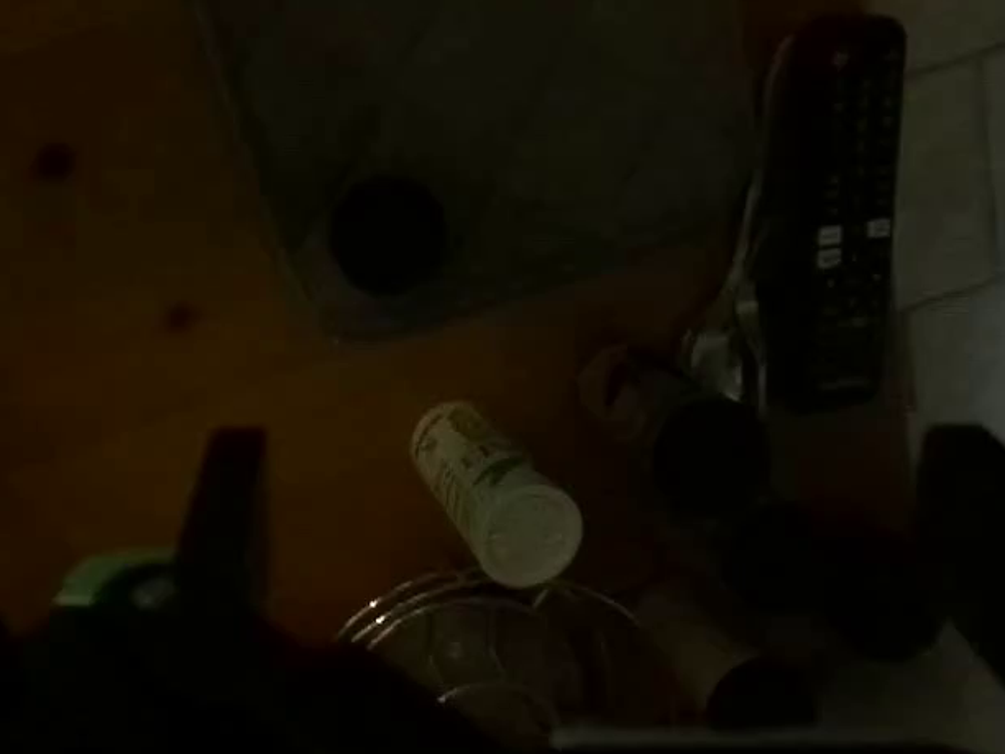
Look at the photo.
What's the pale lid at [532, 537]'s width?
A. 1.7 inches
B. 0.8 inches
A.
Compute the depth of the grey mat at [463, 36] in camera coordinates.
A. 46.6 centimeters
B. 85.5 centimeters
A.
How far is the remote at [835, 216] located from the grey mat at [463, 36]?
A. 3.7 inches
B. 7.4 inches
B.
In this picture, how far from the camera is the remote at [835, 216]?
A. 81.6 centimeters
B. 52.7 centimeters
B.
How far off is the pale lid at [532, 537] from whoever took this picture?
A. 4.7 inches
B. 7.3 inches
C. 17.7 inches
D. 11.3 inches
C.
